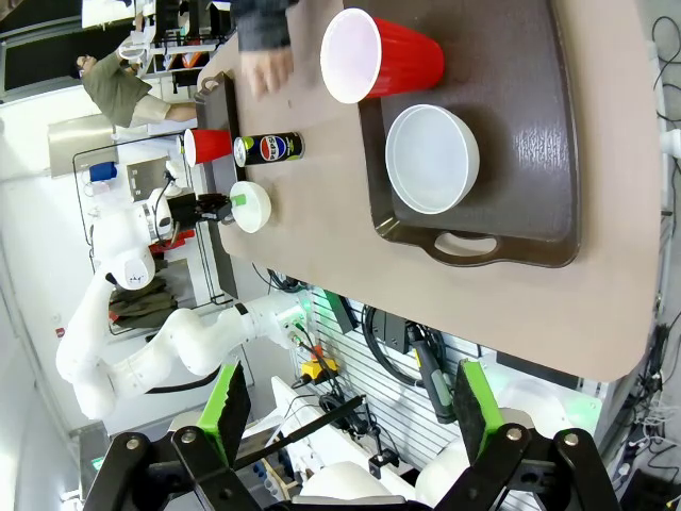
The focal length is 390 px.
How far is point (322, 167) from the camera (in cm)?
63.6
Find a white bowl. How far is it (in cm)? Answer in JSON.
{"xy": [431, 146], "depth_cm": 41.8}
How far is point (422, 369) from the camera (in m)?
0.719
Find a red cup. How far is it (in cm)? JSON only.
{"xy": [358, 58], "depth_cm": 35.9}
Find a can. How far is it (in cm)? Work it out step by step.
Location: (256, 149)
Edge pixels: (266, 134), (270, 162)
Apparent size = √((270 − 266)² + (162 − 134)²) = 28 px
Physical size ≈ 4.8 cm
Distance = focal length × physical size / apparent size = 390 × 4.8 / 28 = 66.9 cm
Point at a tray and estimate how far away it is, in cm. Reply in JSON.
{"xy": [504, 82], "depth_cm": 33.1}
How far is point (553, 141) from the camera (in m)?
0.311
